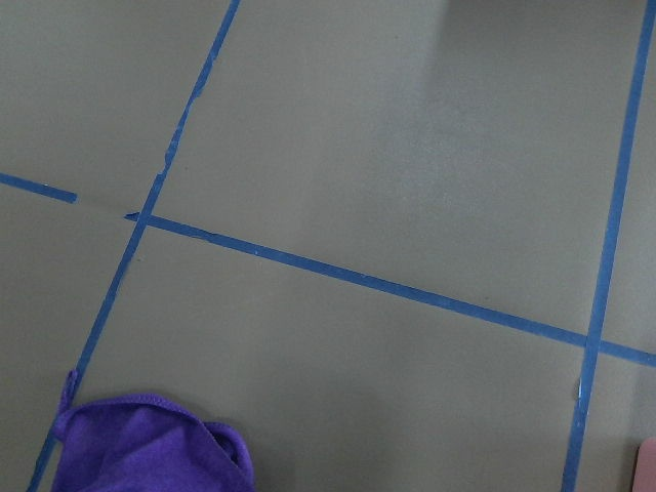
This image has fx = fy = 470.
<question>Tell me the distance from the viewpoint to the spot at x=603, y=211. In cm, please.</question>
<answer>40.9cm</answer>
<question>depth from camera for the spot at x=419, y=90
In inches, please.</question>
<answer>17.8in</answer>
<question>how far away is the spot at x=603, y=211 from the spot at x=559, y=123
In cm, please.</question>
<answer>9.0cm</answer>
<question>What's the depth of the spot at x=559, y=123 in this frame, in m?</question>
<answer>0.432m</answer>
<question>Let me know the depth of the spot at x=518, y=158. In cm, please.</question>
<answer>42.7cm</answer>
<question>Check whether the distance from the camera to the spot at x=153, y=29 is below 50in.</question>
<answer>yes</answer>
